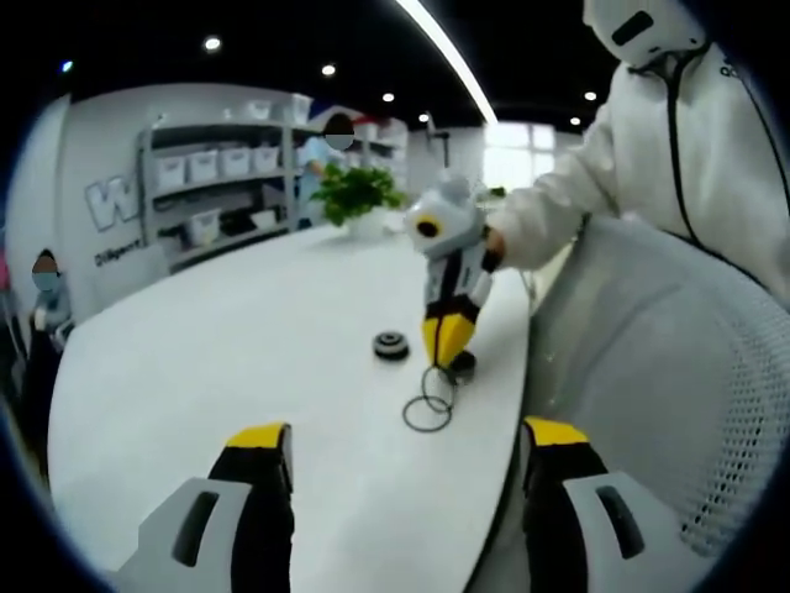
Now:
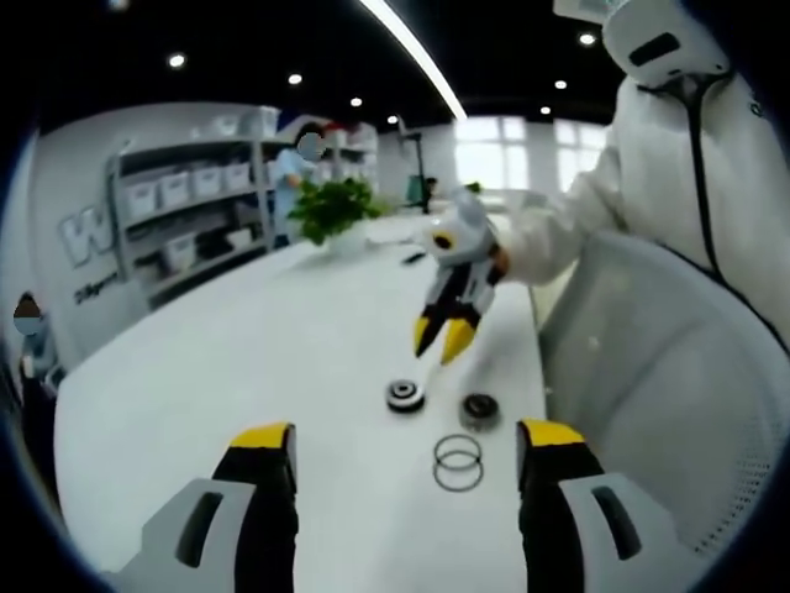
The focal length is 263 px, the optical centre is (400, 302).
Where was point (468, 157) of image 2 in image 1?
[497, 161]
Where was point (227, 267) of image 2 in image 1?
[247, 243]
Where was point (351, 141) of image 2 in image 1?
[381, 135]
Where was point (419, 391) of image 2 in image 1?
[404, 340]
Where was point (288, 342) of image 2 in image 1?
[295, 301]
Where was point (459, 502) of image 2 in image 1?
[422, 443]
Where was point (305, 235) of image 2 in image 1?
[326, 216]
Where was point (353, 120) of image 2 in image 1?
[384, 115]
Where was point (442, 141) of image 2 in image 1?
[472, 143]
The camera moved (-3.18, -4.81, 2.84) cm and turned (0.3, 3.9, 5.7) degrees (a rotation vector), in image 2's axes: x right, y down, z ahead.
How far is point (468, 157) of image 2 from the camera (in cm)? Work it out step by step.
In image 1: (497, 161)
Lens distortion: too large to triangulate
Estimated depth ~ 423.7 cm
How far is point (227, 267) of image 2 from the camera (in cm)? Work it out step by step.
In image 1: (247, 243)
Lens distortion: too large to triangulate
Estimated depth ~ 215.9 cm
